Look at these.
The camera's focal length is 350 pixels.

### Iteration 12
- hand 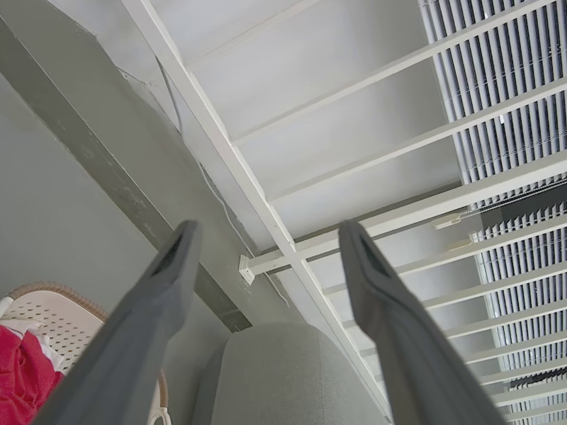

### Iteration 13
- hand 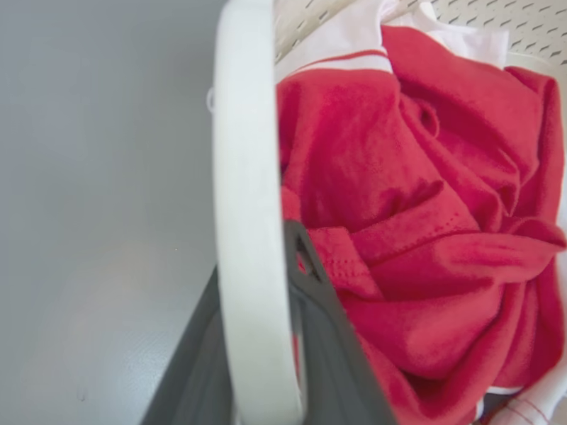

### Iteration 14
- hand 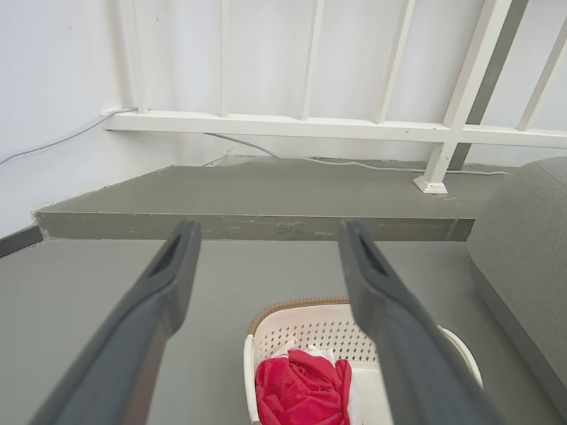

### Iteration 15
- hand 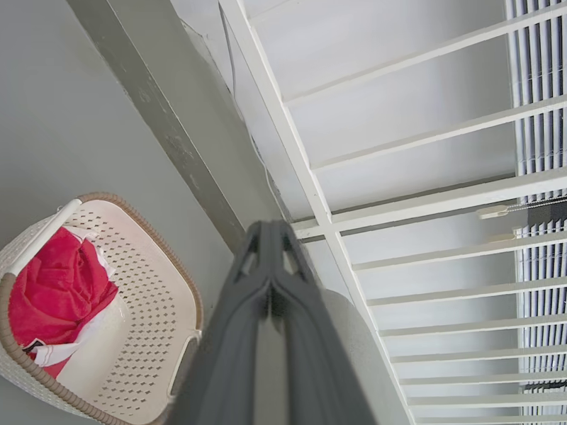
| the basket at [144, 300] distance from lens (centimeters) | 56.8 |
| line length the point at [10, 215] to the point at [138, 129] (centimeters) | 33.2 |
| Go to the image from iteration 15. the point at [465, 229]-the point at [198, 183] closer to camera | point at [198, 183] |
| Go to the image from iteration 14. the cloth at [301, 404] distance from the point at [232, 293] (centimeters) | 31.5 |
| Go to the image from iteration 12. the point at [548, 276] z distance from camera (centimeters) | 109.3 |
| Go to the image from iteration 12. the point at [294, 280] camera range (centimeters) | 136.4 |
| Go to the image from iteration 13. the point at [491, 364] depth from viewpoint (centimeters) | 13.4 |
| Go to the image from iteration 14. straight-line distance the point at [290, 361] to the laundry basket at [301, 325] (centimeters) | 5.7 |
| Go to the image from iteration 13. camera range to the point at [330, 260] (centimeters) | 12.3 |
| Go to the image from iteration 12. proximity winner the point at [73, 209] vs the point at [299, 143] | point at [73, 209] |
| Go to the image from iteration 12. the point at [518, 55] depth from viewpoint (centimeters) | 74.3 |
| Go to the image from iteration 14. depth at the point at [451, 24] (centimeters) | 99.5 |
